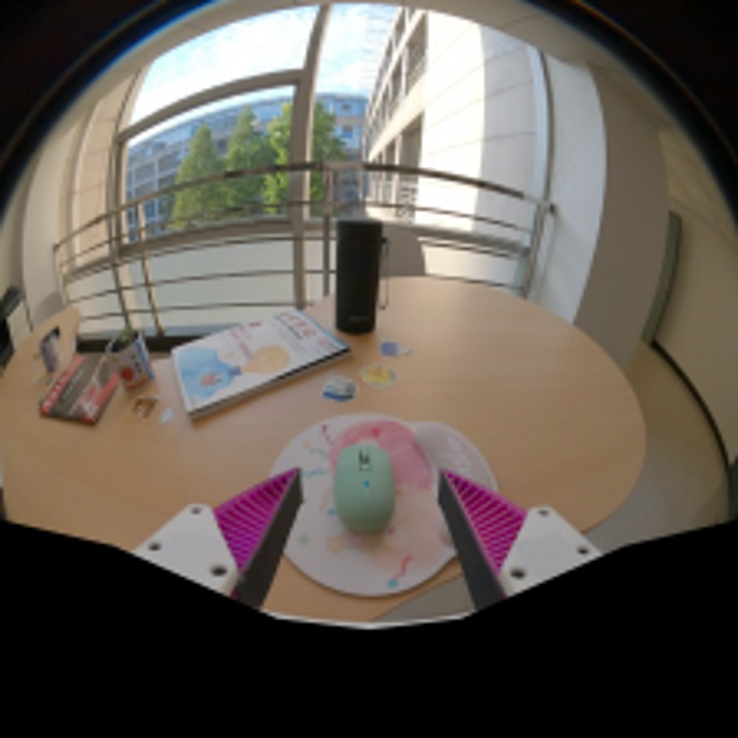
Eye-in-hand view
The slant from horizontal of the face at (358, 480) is 13 deg.
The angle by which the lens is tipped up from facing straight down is 54 deg.
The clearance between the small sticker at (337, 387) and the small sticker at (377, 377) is 22 millimetres.
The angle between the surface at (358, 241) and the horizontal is 85 deg.
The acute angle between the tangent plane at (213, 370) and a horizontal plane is 1 deg.
